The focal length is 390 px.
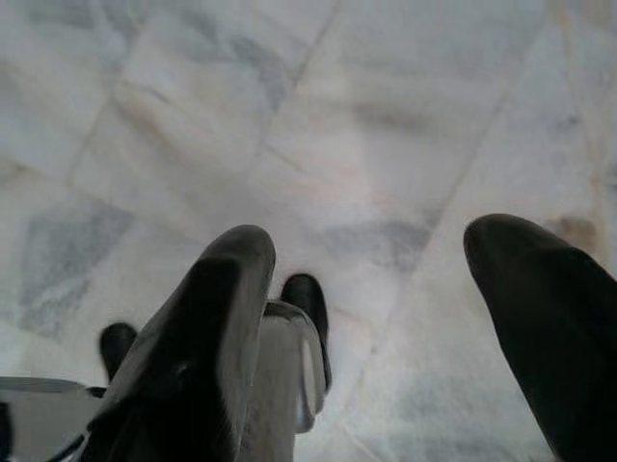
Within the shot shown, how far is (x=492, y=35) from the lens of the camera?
2.101 feet

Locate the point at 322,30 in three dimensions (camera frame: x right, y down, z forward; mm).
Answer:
(23, -328, 648)

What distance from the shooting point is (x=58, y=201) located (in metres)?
0.649

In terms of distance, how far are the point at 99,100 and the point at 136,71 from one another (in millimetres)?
79

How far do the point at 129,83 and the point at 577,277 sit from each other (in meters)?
0.733

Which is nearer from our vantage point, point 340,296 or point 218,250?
point 218,250

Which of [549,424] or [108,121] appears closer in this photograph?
[549,424]

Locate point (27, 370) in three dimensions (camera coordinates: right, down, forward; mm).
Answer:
(-457, 234, 631)

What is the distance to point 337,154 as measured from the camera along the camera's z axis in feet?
2.089

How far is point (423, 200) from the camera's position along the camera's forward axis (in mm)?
629

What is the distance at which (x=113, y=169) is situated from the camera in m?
0.650

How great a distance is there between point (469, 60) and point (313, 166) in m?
0.311

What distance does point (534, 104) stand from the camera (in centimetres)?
63.4

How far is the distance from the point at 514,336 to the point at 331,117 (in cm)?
59.6

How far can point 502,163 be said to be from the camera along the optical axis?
2.067 ft

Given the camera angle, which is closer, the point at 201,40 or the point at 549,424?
the point at 549,424

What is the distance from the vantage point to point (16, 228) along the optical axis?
649 millimetres

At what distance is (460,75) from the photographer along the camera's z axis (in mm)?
638

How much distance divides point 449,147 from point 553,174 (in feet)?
0.569

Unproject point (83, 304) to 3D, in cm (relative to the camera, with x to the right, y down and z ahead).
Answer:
(-37.0, 12.8, 63.7)

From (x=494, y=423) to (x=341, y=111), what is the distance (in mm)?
552
